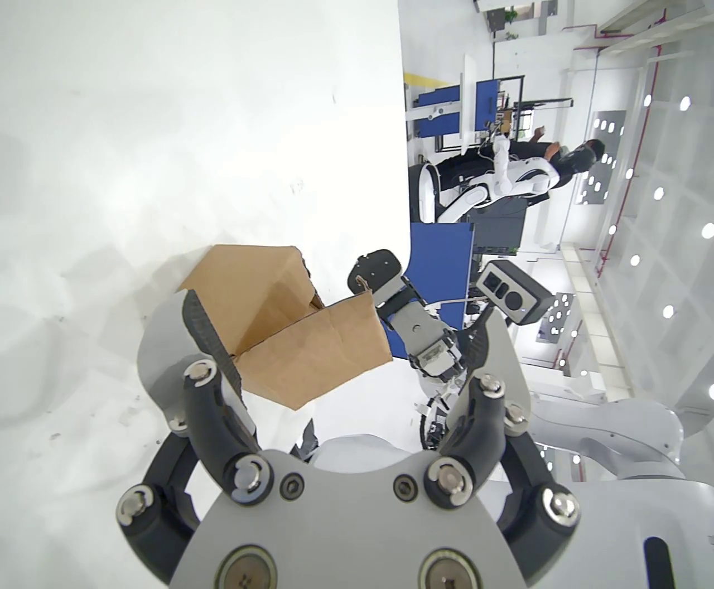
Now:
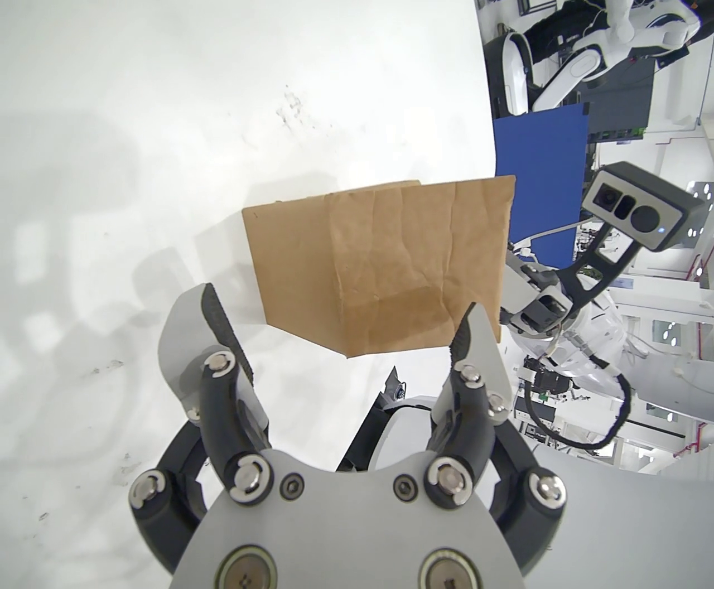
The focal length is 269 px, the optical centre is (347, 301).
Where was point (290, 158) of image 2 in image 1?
[291, 215]
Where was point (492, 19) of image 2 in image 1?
[415, 150]
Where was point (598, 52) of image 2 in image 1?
[486, 189]
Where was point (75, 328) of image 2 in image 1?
[145, 283]
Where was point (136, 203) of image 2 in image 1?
[206, 216]
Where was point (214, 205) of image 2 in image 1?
[245, 231]
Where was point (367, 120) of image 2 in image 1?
[336, 204]
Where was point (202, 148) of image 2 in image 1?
[248, 195]
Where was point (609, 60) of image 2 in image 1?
[493, 196]
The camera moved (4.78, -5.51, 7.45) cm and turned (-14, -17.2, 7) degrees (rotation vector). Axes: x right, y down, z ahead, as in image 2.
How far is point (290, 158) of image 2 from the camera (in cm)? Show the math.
In image 1: (291, 215)
Lens distortion: small
With the camera's turn undone = (291, 215) rotated by (14, 17.2, -7) degrees = (356, 141)
Parallax in x = 356 - 290 = 66 px
Pixels from centre = 356 - 347 = 9 px
Depth = (focal length · move right - pixels from centre · move ahead) / parallax = (269 · 4.78 - 9 · 7.45) / 66 = (1285.82 - 67.05) / 66 = 1218.77 / 66 = 18.5 cm
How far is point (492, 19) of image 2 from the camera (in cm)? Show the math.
In image 1: (415, 150)
Lens distortion: too large to triangulate
Estimated depth ≈ 200.9 cm
